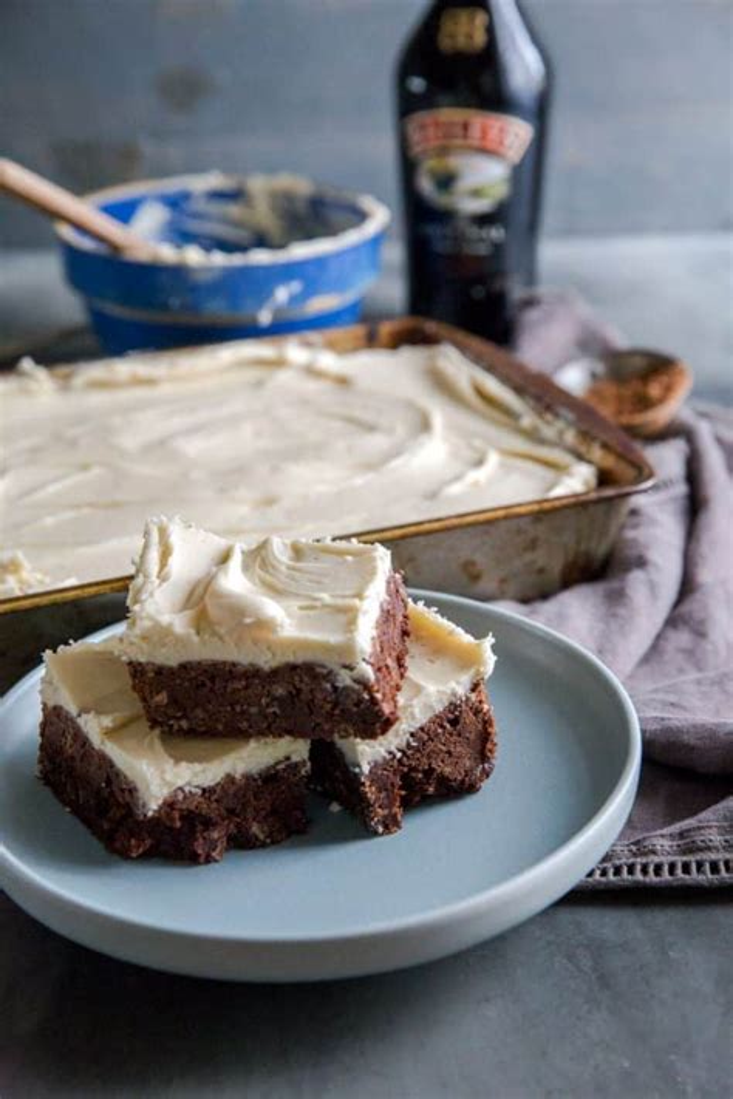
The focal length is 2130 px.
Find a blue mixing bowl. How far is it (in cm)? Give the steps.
Position in the image: (225, 260)
Endpoints: (67, 275), (382, 238)
Size in pixels = √((382 − 67)² + (275 − 238)²) = 317 px
True size ≈ 18.7 cm
Distance from the camera = focal length × true size / size in pixels = 2130 × 18.7 / 317 = 125.6 cm
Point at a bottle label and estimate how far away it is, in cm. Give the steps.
Position in the image: (464, 156)
Endpoints: (409, 155), (521, 156)
Size in pixels = √((521 − 409)² + (156 − 155)²) = 112 px
True size ≈ 6.7 cm
Distance from the camera = focal length × true size / size in pixels = 2130 × 6.7 / 112 = 127.4 cm
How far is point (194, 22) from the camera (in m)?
1.546
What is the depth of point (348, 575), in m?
0.814
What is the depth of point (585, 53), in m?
1.586
